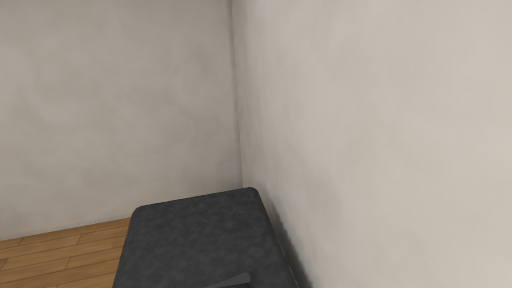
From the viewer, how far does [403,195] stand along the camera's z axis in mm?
524

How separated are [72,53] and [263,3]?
164.2cm

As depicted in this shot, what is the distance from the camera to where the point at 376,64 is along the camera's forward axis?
1.800ft

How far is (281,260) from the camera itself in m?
1.11

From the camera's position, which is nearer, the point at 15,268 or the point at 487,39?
the point at 487,39

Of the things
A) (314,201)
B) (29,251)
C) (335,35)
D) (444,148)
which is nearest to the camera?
(444,148)

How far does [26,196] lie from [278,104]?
2631 millimetres

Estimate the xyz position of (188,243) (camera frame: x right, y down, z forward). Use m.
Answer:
(-0.326, 0.480, 1.208)

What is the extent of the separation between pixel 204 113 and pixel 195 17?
835mm

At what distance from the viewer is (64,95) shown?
6.825 feet

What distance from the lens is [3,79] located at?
1932mm

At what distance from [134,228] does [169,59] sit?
1.45 metres

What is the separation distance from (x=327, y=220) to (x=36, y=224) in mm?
2989

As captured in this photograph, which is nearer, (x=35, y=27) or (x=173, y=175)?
(x=35, y=27)

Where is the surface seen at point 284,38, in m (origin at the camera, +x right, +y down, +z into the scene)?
(0.119, -0.442, 1.049)

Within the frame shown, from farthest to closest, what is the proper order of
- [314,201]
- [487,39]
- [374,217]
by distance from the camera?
1. [314,201]
2. [374,217]
3. [487,39]

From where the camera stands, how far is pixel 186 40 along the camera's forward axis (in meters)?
2.13

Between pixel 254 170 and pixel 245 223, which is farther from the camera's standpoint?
pixel 254 170

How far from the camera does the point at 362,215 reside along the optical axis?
2.219 feet

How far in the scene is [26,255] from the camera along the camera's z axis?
7.629 feet

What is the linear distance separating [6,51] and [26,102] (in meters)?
0.39

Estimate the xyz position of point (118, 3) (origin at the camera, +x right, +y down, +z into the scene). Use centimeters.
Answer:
(-104.5, -106.8, 190.4)

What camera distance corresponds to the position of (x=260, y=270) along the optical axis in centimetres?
106.9
